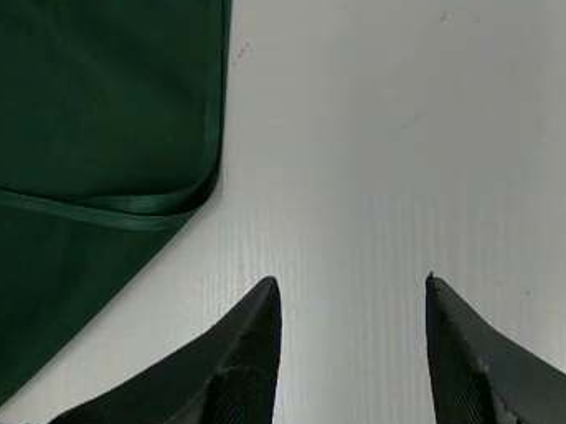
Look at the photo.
**Question:** Say which is nearer to the lens: the spot at pixel (240, 216) or the spot at pixel (479, 337).
**Answer:** The spot at pixel (479, 337) is in front.

**Question:** The spot at pixel (377, 385) and the spot at pixel (38, 170): which one is nearer to the camera?
**Answer:** The spot at pixel (377, 385) is closest.

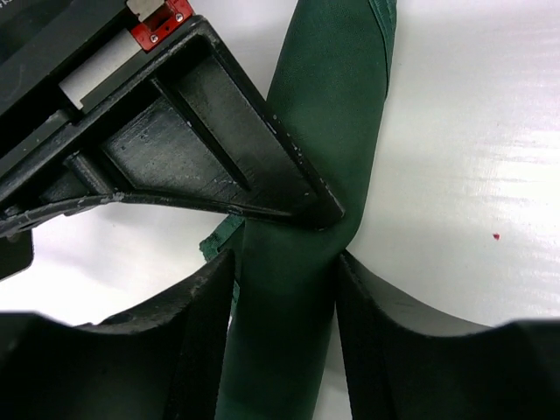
**Question:** Say which is nearer to the lens: the spot at pixel (187, 213) or the spot at pixel (506, 201).
**Answer:** The spot at pixel (506, 201) is in front.

**Question:** The spot at pixel (139, 330) and the spot at pixel (411, 121): which one is nearer to the camera?
**Answer:** The spot at pixel (139, 330) is closest.

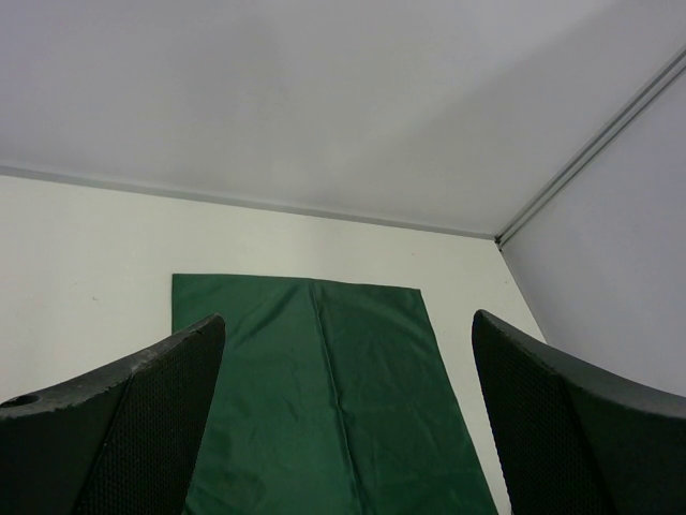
**Question:** Say which is nearer to the lens: the spot at pixel (584, 417) or the spot at pixel (496, 197).
**Answer:** The spot at pixel (584, 417) is in front.

**Question:** The spot at pixel (127, 347) and the spot at pixel (669, 159): which one is nearer to the camera?
**Answer:** The spot at pixel (127, 347) is closest.

